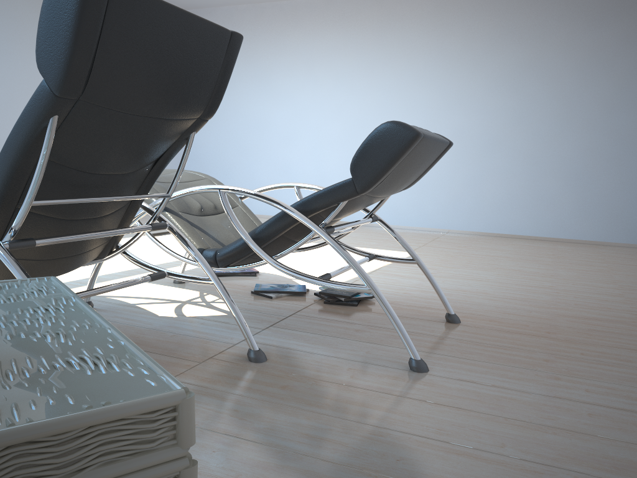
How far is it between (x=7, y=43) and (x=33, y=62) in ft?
1.06

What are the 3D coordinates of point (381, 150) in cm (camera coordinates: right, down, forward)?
(24, -34, 212)

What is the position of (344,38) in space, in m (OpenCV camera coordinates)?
(0.33, -2.59, 7.12)

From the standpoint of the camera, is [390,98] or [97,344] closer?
[97,344]

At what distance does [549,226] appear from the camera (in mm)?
6390

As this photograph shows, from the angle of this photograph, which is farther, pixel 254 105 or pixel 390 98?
pixel 254 105

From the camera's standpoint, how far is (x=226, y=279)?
12.0 feet

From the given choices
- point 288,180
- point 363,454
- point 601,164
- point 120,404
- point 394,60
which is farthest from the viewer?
point 288,180

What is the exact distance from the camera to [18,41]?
5.64 m

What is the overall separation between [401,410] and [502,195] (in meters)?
5.26

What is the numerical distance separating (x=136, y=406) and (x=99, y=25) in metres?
1.20

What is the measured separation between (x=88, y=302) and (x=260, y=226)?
1061 mm

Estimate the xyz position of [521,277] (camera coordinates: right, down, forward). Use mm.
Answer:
(1506, 288, 4089)

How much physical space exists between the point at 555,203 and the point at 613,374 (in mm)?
4550

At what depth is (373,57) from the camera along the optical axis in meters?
7.00

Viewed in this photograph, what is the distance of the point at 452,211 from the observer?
6.81 meters

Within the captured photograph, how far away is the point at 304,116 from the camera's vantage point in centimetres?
746

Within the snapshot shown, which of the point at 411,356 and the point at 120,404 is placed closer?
the point at 120,404

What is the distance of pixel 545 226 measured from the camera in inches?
252

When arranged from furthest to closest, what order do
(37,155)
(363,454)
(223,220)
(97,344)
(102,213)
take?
(223,220), (102,213), (37,155), (363,454), (97,344)

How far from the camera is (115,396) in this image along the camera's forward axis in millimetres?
617

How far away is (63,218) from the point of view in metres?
1.86

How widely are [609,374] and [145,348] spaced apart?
1861mm
